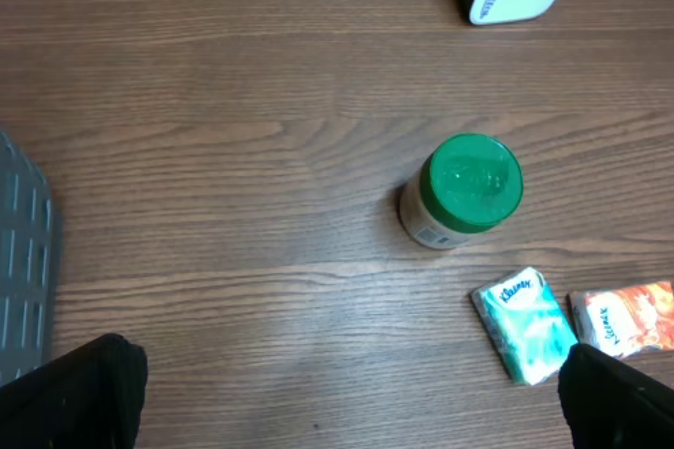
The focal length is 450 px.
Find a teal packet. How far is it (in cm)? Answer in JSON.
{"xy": [527, 324], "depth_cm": 32.5}
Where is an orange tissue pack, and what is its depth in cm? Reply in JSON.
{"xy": [626, 318], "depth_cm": 33.4}
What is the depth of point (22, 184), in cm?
26.9
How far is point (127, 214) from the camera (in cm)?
33.8
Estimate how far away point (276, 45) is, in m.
0.397
